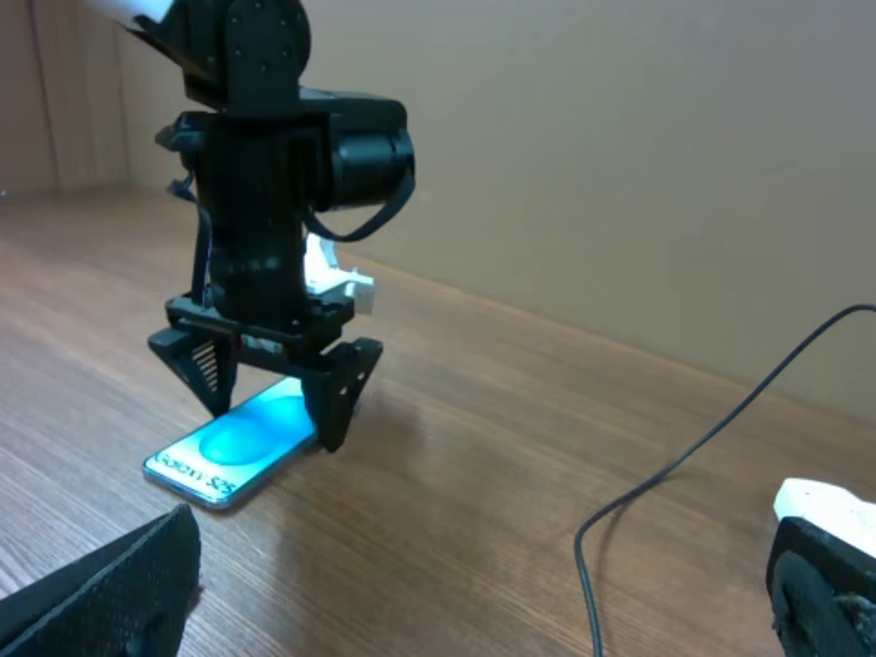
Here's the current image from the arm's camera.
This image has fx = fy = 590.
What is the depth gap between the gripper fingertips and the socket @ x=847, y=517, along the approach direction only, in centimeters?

18.5 cm.

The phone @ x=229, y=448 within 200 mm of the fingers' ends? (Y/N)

N.

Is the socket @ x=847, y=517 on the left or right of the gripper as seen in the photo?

Right.

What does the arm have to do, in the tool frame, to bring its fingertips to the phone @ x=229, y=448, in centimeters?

16.8 cm left; 15.9 cm down; 24.3 cm forward.

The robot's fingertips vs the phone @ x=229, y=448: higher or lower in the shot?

Lower.

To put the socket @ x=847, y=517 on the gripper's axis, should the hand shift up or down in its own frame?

Down.

